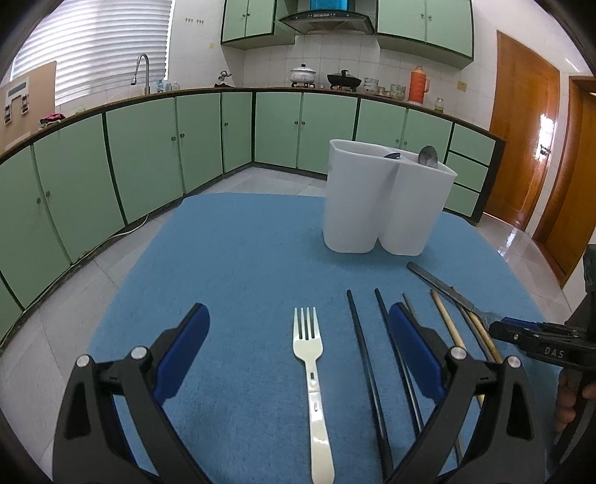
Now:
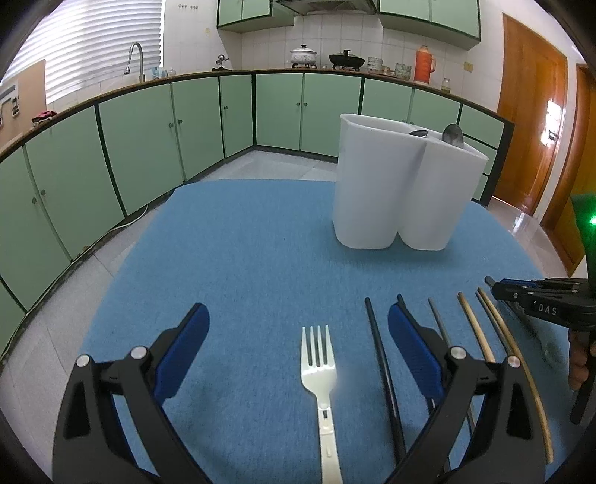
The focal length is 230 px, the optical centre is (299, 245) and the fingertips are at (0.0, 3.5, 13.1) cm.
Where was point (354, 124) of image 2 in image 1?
[339, 150]
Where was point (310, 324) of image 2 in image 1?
[300, 307]
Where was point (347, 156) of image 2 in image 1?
[333, 175]
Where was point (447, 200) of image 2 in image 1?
[419, 212]
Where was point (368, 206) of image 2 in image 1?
[350, 216]
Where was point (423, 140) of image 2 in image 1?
[396, 162]
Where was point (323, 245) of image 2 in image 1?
[312, 249]
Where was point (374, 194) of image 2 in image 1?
[355, 206]
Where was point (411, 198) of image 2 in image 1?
[387, 210]
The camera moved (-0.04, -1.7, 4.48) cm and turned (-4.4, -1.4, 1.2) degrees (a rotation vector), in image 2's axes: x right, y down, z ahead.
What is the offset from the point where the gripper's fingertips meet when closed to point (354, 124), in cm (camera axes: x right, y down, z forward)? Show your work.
Match in image 1: (339, 150)
Lens distortion: too large to triangulate
Estimated depth ≈ 15.4 cm
Right of the camera ≈ 4.2 cm
Down from the camera ≈ -9.1 cm
From the fingertips = (right, down, depth) - fingertips = (4.2, -9.1, 15.4) - (0.0, 3.5, 13.1) = (4.2, -12.6, 2.3) cm
Would the fingertips close on that exact spot? no
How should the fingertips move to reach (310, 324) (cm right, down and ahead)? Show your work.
Match in image 1: (300, 307)
Lens distortion: small
With the camera's turn undone = (300, 307) rotated by (4.4, 1.4, -1.2) degrees = (307, 288)
Shift in y = 288 - 324 = -36 px
Pixels from centre = 288 - 245 = 43 px
Depth = (focal length * move down - pixels from centre * move ahead) / shift = (230 * (-1.7) - 43 * 4.48) / (-36) = (-391 - 192.64) / (-36) = -583.64 / (-36) = 16.2 cm
Right of the camera ≈ 0.8 cm
Down from the camera ≈ 5.9 cm
From the fingertips = (right, down, depth) - fingertips = (0.8, 5.9, 16.2) - (0.0, 3.5, 13.1) = (0.8, 2.4, 3.1) cm
Would the fingertips close on that exact spot? no
